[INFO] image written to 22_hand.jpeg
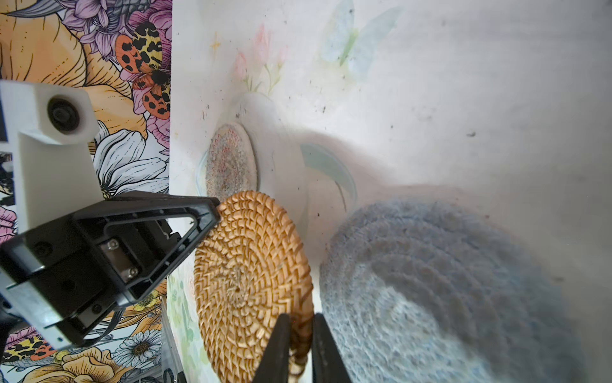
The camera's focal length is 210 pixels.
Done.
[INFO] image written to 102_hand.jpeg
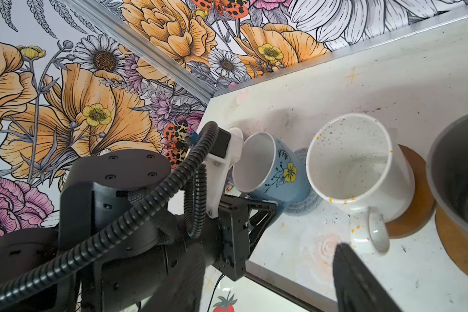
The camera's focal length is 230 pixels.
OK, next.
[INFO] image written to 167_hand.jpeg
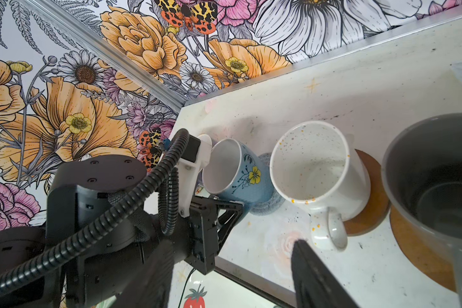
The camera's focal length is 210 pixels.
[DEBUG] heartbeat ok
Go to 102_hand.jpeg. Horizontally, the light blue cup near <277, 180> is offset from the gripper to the right.
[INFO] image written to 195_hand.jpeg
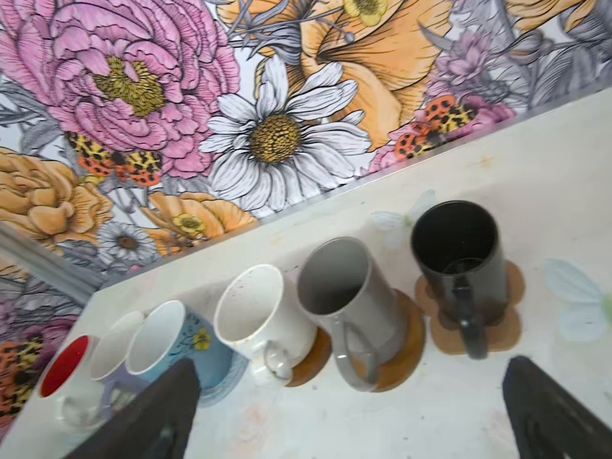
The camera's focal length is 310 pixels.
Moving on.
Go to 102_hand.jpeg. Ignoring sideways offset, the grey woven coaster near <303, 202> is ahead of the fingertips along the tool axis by 0.206 m.
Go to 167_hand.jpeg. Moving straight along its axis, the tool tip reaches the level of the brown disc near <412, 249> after 0.078 m.
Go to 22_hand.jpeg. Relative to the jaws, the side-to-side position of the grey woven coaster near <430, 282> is 0.056 m right.
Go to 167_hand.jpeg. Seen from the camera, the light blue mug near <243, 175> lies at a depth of 0.290 m.
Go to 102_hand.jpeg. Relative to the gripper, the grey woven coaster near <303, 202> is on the right.
